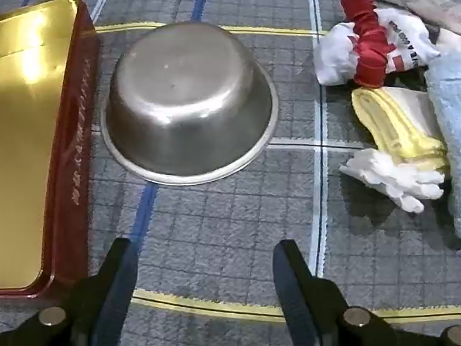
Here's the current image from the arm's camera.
Which border of the image, right or left, is farther from the white fluffy cloth located at (374, 167)? Return JSON.
Answer: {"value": "left"}
Gust hitting the white fluffy cloth located at (374, 167) on its outward-facing side: would it move left or right in the photo? Return JSON.
Answer: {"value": "left"}
